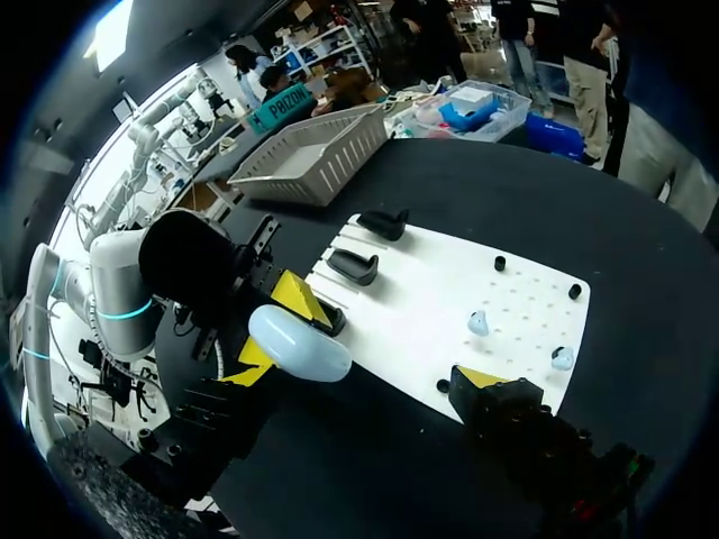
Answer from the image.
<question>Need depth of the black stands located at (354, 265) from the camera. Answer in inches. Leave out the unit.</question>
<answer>9.1</answer>
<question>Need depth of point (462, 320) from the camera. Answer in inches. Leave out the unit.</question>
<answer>7.5</answer>
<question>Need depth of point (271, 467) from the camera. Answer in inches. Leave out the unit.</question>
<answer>7.4</answer>
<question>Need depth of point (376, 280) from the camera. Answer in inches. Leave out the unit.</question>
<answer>9.7</answer>
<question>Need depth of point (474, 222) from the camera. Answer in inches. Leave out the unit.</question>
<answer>9.6</answer>
